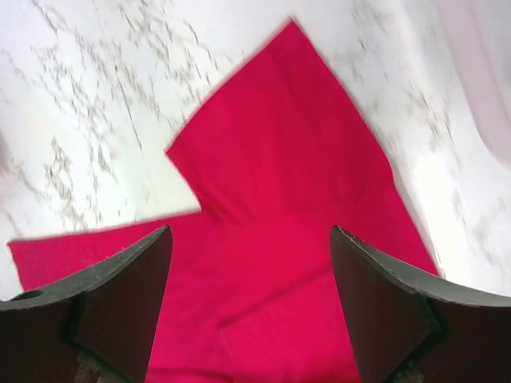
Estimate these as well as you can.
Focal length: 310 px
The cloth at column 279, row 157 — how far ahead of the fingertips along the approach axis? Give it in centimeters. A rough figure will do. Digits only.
14

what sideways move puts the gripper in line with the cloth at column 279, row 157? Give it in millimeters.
right: 28

